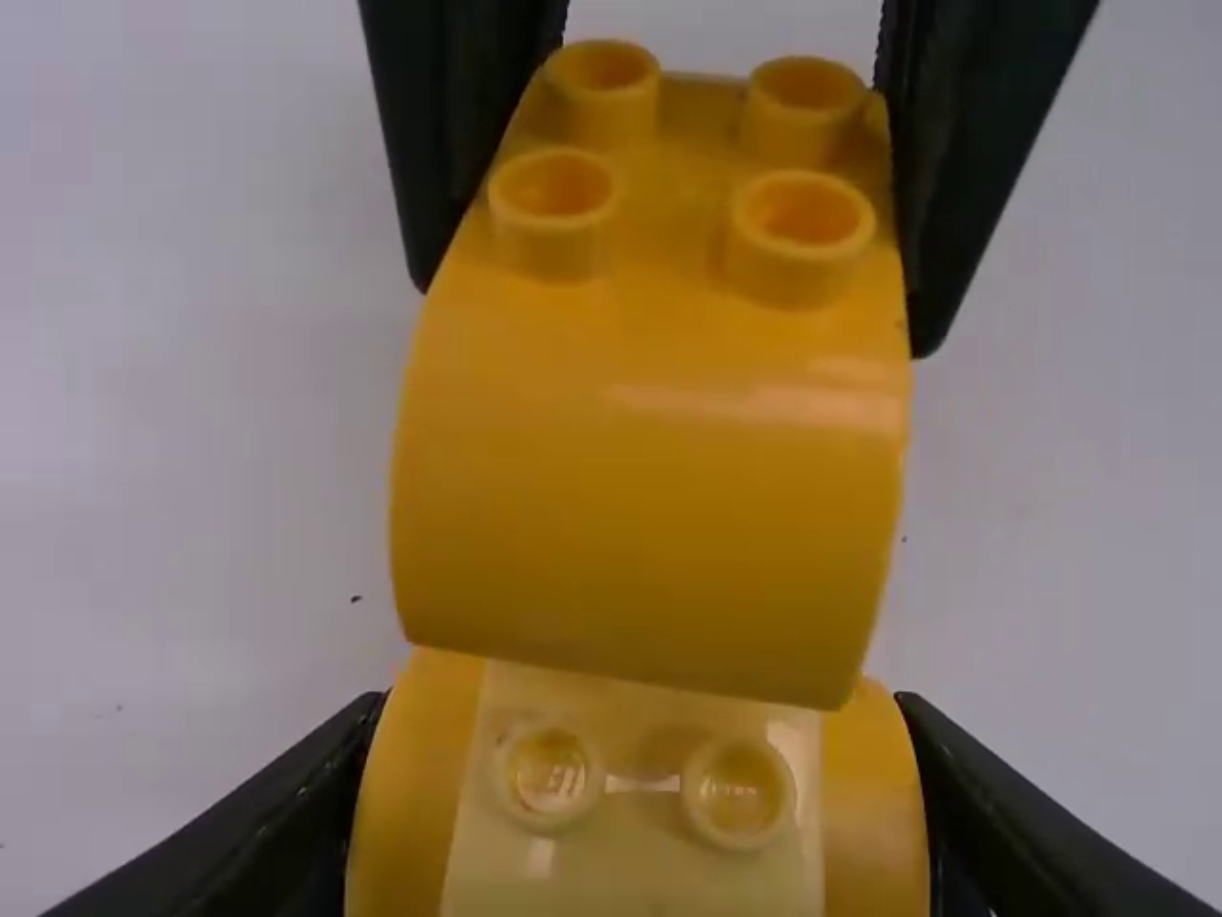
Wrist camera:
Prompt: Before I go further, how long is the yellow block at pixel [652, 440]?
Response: I make the yellow block at pixel [652, 440] about 0.049 metres.

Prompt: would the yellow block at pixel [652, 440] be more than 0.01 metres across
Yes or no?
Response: Yes.

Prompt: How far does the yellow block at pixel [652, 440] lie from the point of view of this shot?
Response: Estimated at 0.047 metres.

